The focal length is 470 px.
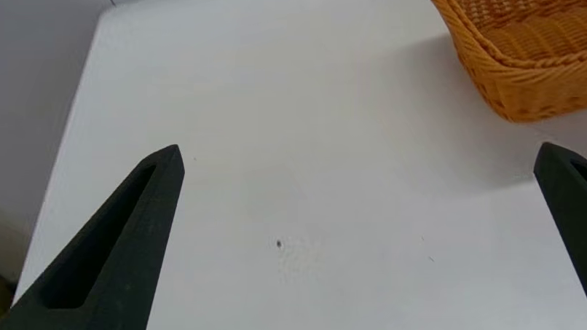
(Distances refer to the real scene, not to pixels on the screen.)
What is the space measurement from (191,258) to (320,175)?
0.12 m

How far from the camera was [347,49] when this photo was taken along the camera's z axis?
508mm

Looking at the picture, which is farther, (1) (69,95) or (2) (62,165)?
(1) (69,95)

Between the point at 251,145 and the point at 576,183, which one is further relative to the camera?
the point at 251,145

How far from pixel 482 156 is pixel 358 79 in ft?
0.51

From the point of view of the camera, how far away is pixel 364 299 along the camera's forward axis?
1.041 ft

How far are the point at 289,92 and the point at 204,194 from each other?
0.459 feet

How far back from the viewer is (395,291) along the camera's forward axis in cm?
31.5

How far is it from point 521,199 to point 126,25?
54.0 cm

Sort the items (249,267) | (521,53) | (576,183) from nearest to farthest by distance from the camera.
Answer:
(576,183) → (249,267) → (521,53)

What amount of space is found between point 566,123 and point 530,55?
81 mm

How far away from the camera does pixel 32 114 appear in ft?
2.69

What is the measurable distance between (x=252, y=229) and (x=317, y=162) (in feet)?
0.27

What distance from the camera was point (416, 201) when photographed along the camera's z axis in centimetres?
36.0

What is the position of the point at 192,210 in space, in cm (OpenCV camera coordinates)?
(-8.5, 3.9, 40.6)

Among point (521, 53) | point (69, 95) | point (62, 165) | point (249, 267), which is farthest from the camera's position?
point (69, 95)

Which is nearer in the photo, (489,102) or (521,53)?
(489,102)

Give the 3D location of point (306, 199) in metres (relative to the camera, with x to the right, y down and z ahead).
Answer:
(0.011, 0.029, 0.386)

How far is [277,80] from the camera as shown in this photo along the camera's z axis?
1.630 ft

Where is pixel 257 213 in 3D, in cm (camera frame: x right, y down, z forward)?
(-2.9, 4.0, 38.8)

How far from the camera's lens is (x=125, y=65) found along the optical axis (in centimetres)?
58.0

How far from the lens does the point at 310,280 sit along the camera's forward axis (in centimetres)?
33.7

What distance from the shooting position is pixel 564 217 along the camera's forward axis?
0.342 ft
